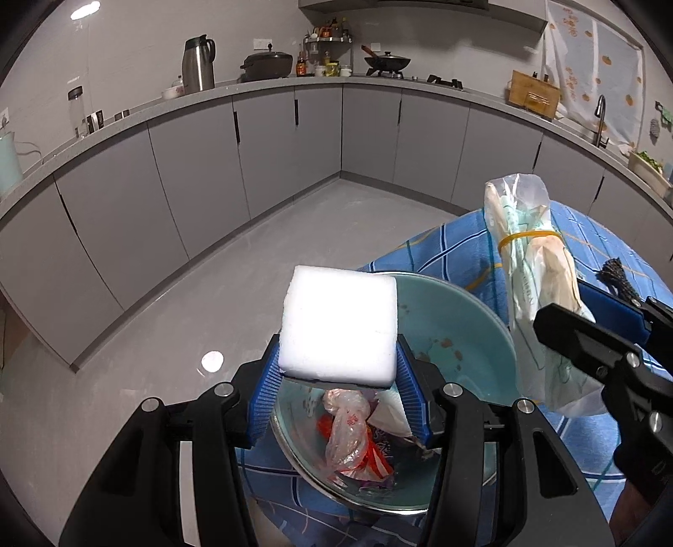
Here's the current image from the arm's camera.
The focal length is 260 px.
To bring the white foam block at (340, 316) to the teal bowl at (447, 327), is the motion to the right or to the left in the image?
[A] left
[B] right
B
depth check: moving the teal bowl at (447, 327) to the white foam block at (340, 316), does it go closer to the camera or farther from it?
[A] closer
[B] farther
A
Is the white foam block at (340, 316) too wide for a 8 cm grip?
[A] Yes
[B] No
B
